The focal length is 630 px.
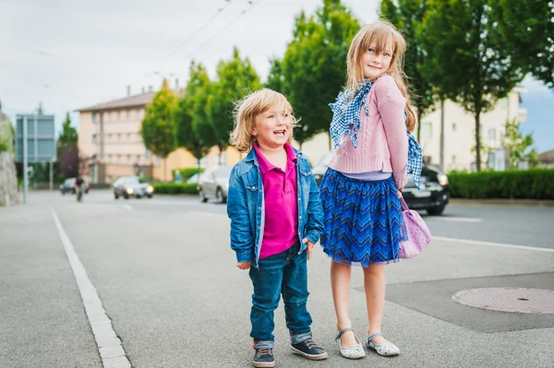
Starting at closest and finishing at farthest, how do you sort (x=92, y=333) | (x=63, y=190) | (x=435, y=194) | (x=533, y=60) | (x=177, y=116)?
1. (x=92, y=333)
2. (x=435, y=194)
3. (x=533, y=60)
4. (x=177, y=116)
5. (x=63, y=190)

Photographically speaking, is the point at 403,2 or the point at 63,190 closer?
the point at 403,2

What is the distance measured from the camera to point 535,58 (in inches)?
671

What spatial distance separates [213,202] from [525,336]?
2409cm

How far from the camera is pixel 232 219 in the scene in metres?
3.30

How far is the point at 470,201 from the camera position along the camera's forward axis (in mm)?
19656

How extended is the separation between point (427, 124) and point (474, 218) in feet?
141

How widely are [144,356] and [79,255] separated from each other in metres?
5.49

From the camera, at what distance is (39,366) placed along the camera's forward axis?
3.35 meters

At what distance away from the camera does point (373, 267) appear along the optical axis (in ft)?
11.8

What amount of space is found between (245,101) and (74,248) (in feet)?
22.3

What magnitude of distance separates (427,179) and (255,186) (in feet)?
37.6

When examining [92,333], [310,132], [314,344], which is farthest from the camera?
[310,132]

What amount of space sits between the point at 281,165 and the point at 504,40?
1625 cm

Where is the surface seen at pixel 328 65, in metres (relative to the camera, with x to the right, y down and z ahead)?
(2.39, -5.52, 29.41)

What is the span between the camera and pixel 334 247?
354 cm

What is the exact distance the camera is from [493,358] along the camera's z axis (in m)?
3.22

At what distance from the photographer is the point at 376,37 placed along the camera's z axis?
3.46m

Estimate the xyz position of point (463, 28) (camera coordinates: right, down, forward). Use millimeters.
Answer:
(6196, -5171, 20875)

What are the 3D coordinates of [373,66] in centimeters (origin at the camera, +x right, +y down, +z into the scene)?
(54, -65, 350)

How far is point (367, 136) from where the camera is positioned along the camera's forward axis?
3.50 meters

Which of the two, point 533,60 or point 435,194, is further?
point 533,60

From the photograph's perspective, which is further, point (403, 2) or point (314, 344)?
point (403, 2)
